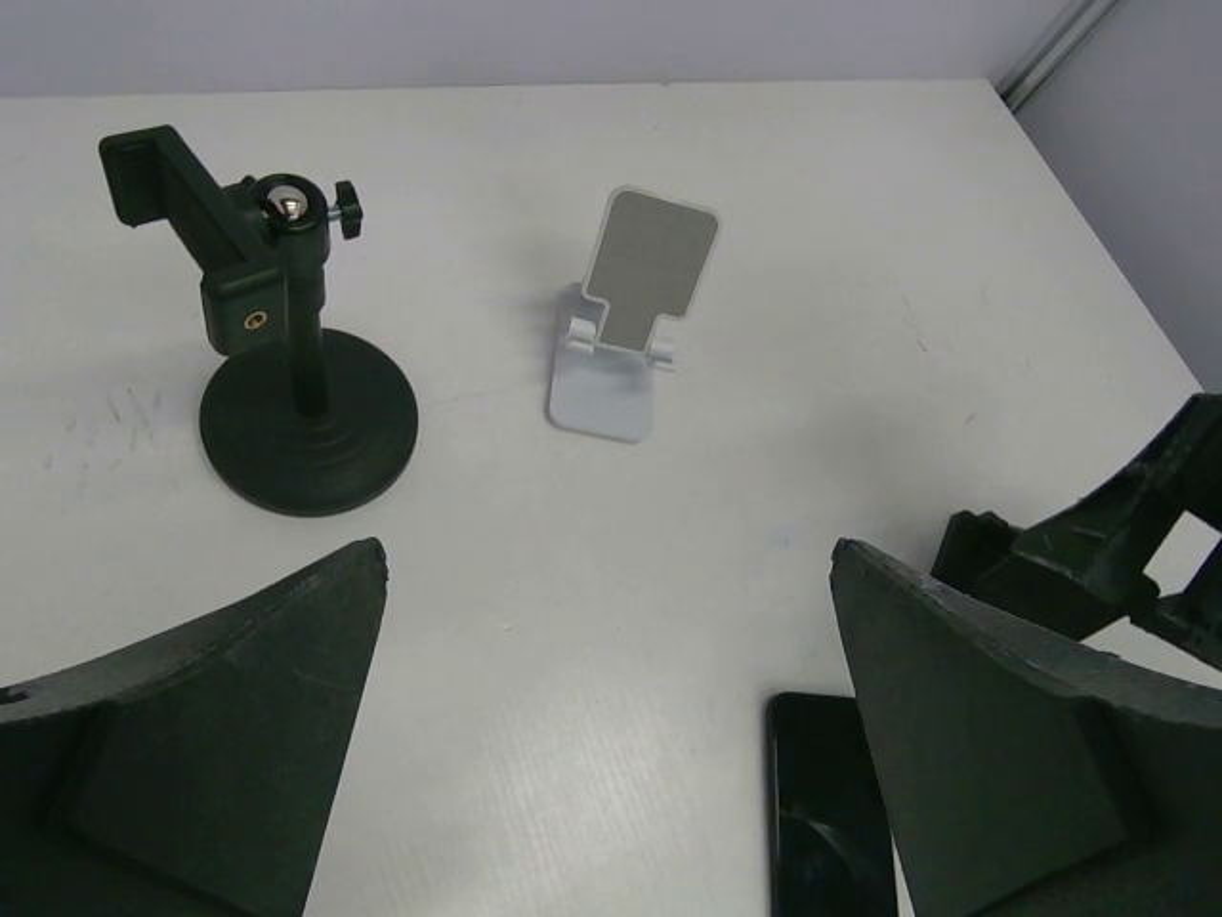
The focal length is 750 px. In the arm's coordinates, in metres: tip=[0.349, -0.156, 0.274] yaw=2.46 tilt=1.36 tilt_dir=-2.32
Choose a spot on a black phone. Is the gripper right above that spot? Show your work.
Black phone: pixel (833, 868)
Where the gripper would land: (457, 731)
Error right in the picture ≈ 0.202 m
Error up in the picture ≈ -0.063 m
Picture right, in the arm's axes = (cos(yaw), sin(yaw)) = (cos(2.46), sin(2.46)) = (-0.777, 0.630)
Picture up, in the arm's axes = (-sin(yaw), cos(yaw)) = (-0.630, -0.777)
Move = error right × picture right + error up × picture up = 0.202 × (-0.777, 0.630) + (-0.063) × (-0.630, -0.777) = (-0.117, 0.176) m
Goal = tip + move = (0.349, -0.156) + (-0.117, 0.176) = (0.232, 0.020) m
Length of the move = √((-0.117)² + 0.176²) = 0.211 m
Lined up (within 0.02 m)? 0.211 ≥ 0.02, so no
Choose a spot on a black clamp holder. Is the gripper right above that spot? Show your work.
Black clamp holder: pixel (308, 411)
Where the gripper would land: (457, 731)
Error right in the picture ≈ -0.094 m
Error up in the picture ≈ 0.151 m
Picture right, in the arm's axes = (cos(yaw), sin(yaw)) = (cos(2.46), sin(2.46)) = (-0.777, 0.630)
Picture up, in the arm's axes = (-sin(yaw), cos(yaw)) = (-0.630, -0.777)
Move = error right × picture right + error up × picture up = -0.094 × (-0.777, 0.630) + 0.151 × (-0.630, -0.777) = (-0.022, -0.177) m
Goal = tip + move = (0.349, -0.156) + (-0.022, -0.177) = (0.327, -0.333) m
Length of the move = √((-0.022)² + (-0.177)²) = 0.178 m
Lined up (within 0.02 m)? 0.178 ≥ 0.02, so no
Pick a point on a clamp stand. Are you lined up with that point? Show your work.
Clamp stand: pixel (655, 239)
Where the gripper would land: (457, 731)
Error right in the picture ≈ 0.072 m
Error up in the picture ≈ 0.244 m
Picture right, in the arm's axes = (cos(yaw), sin(yaw)) = (cos(2.46), sin(2.46)) = (-0.777, 0.630)
Picture up, in the arm's axes = (-sin(yaw), cos(yaw)) = (-0.630, -0.777)
Move = error right × picture right + error up × picture up = 0.072 × (-0.777, 0.630) + 0.244 × (-0.630, -0.777) = (-0.210, -0.144) m
Goal = tip + move = (0.349, -0.156) + (-0.210, -0.144) = (0.139, -0.300) m
Length of the move = √((-0.210)² + (-0.144)²) = 0.255 m
Lined up (within 0.02 m)? 0.255 ≥ 0.02, so no
